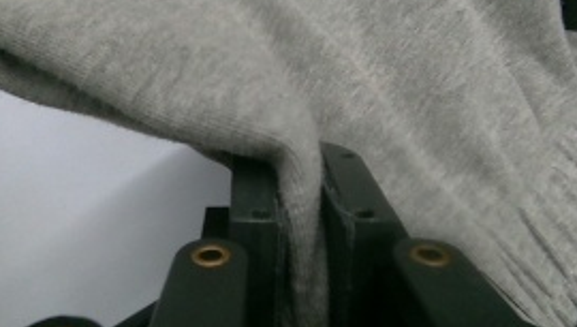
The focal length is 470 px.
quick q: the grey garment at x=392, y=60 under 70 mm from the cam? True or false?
false
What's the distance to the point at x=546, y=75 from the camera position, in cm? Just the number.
16.6
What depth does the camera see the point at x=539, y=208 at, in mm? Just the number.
152
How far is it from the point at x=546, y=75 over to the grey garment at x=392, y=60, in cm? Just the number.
6.9
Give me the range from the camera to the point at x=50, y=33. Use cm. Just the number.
7.4
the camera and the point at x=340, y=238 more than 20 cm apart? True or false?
false
